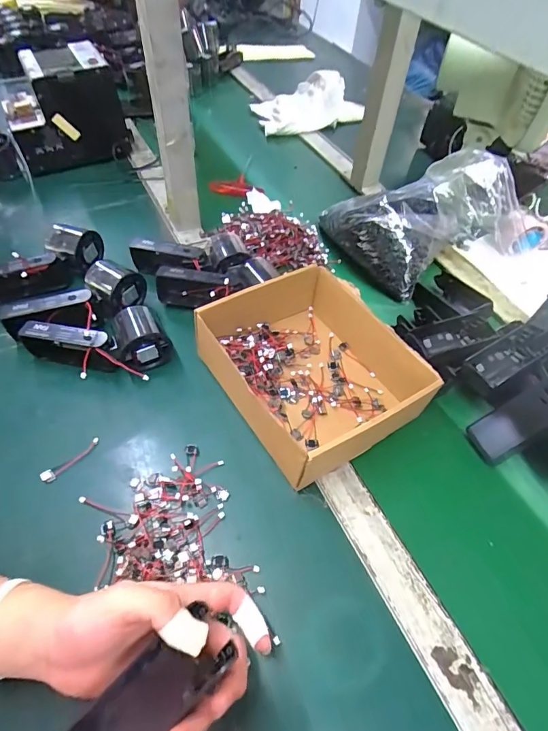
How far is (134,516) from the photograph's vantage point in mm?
395

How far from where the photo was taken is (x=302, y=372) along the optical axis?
1.631ft

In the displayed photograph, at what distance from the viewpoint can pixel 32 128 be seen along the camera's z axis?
0.673 metres

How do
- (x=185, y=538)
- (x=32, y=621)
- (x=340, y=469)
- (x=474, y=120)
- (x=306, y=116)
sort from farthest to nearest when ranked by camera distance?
(x=306, y=116)
(x=474, y=120)
(x=340, y=469)
(x=185, y=538)
(x=32, y=621)

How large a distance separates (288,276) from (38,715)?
454 mm

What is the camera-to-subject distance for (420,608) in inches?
14.20

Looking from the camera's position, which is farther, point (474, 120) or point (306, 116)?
point (306, 116)

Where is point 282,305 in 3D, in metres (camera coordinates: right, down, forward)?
(0.011, -0.075, 0.529)

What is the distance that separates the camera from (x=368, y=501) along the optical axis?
41.5 centimetres

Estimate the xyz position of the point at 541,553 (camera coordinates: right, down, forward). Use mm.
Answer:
(251, 176, 398)

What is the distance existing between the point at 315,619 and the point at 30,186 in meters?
0.755

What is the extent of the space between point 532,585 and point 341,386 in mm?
257

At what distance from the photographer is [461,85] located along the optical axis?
1.977ft

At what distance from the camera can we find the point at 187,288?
1.808 ft

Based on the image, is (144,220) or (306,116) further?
(306,116)

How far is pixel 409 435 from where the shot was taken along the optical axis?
468mm

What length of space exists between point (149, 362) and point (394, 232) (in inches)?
14.29

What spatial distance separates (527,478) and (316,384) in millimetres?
241

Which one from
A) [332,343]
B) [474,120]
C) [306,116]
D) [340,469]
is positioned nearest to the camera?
[340,469]

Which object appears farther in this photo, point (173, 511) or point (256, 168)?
point (256, 168)

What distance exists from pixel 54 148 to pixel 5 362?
0.409 m

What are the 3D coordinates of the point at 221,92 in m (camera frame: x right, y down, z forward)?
(-0.120, -0.632, 0.982)

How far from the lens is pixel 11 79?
85.9 centimetres
